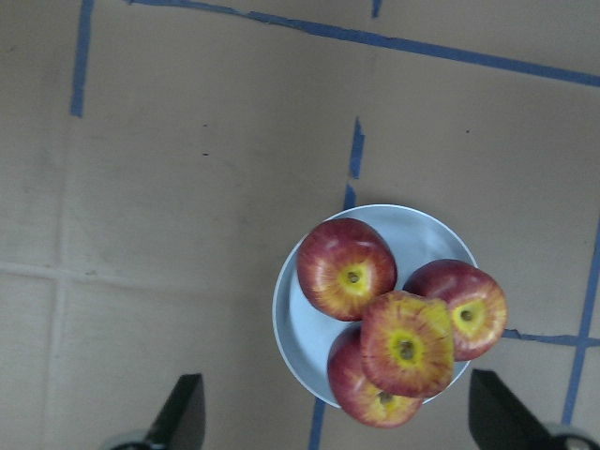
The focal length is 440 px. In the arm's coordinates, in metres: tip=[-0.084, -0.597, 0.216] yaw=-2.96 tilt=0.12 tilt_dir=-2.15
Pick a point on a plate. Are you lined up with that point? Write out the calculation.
Plate: pixel (417, 238)
Where the gripper would land: (298, 289)
Error right in the picture ≈ 0.104 m
Error up in the picture ≈ 0.041 m
Picture right, in the arm's axes = (cos(yaw), sin(yaw)) = (cos(-2.96), sin(-2.96)) = (-0.984, -0.181)
Picture up, in the arm's axes = (-sin(yaw), cos(yaw)) = (0.181, -0.984)
Move = error right × picture right + error up × picture up = 0.104 × (-0.984, -0.181) + 0.041 × (0.181, -0.984) = (-0.095, -0.059) m
Goal = tip + move = (-0.084, -0.597) + (-0.095, -0.059) = (-0.179, -0.656) m
Length of the move = √((-0.095)² + (-0.059)²) = 0.112 m
Lined up (within 0.02 m)? 0.112 ≥ 0.02, so no
